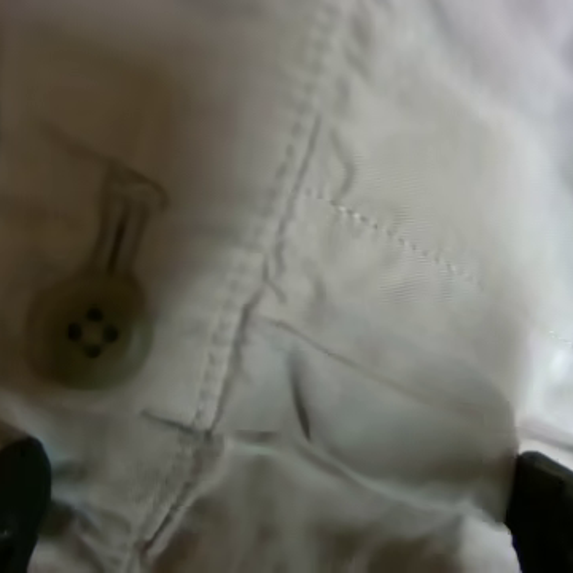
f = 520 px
Question: Say whether the button at pixel (93,331) is less than 24 millimetres from the pincer tips. (yes/no)
Answer: No.

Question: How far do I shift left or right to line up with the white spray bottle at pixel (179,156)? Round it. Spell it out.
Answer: White spray bottle not visible.

